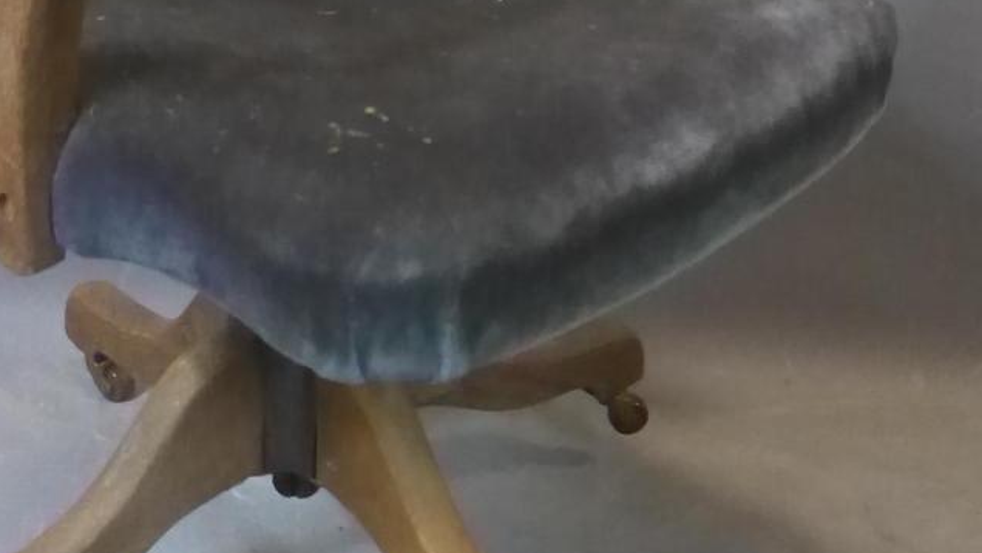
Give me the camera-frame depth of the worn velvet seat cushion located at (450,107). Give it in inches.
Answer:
40.9 inches.
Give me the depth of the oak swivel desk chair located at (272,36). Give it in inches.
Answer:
44.5 inches.
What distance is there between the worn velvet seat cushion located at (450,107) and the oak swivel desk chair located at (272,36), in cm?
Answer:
13.3 centimetres.
